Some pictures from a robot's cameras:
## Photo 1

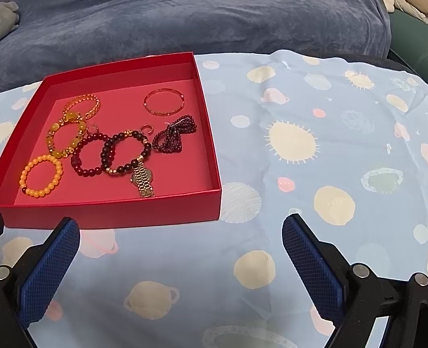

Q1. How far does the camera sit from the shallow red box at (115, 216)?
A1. 20 centimeters

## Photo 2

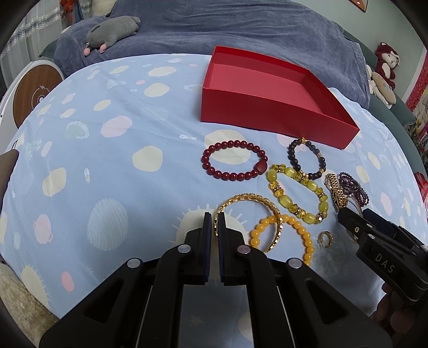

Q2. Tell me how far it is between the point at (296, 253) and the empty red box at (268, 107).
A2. 16 centimeters

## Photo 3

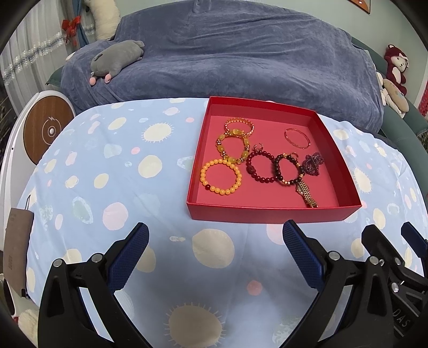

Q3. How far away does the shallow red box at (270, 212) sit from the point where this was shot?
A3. 17 centimeters

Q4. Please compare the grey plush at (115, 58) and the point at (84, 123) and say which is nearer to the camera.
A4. The point at (84, 123)

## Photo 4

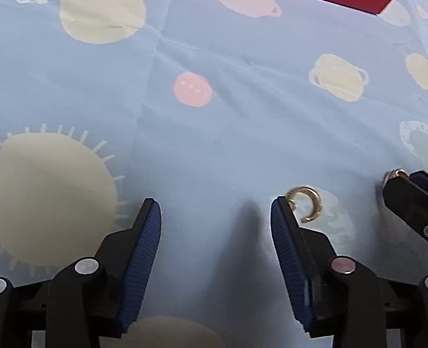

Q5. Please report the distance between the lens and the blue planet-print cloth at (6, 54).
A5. 13 centimeters

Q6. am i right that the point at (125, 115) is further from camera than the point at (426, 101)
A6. No

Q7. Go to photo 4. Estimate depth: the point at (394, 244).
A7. 15 centimeters

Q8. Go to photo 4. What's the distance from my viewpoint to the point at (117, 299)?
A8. 8 centimeters

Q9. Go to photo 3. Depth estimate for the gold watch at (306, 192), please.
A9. 22 centimeters

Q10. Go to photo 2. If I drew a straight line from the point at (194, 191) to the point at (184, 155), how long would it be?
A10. 4 centimeters

